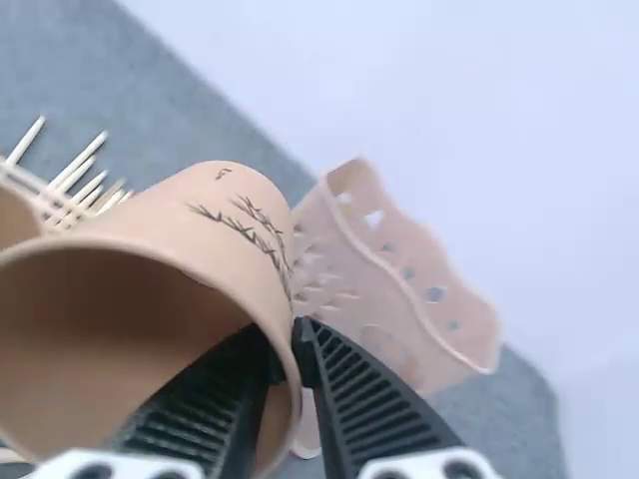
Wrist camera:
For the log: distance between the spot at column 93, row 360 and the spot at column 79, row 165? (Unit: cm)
~25.4 cm
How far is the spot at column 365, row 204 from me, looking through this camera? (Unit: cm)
About 31.4 cm from the camera.
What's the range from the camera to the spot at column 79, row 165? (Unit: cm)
About 34.4 cm from the camera.
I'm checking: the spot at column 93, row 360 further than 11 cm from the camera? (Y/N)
Y
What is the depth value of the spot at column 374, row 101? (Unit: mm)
About 503 mm from the camera.
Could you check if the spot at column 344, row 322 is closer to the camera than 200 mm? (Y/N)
N
